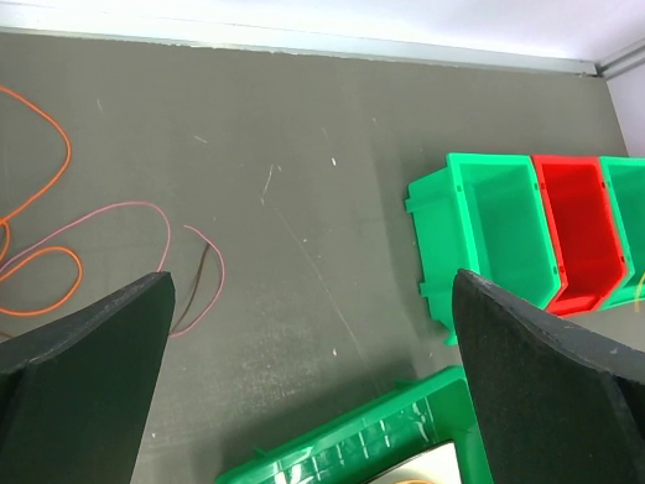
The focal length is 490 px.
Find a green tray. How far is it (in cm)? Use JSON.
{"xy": [482, 208], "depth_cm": 56.2}
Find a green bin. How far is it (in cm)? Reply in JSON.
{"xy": [644, 229], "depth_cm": 63.0}
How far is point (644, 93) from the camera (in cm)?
77.3
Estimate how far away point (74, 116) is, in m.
0.387
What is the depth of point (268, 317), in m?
0.423
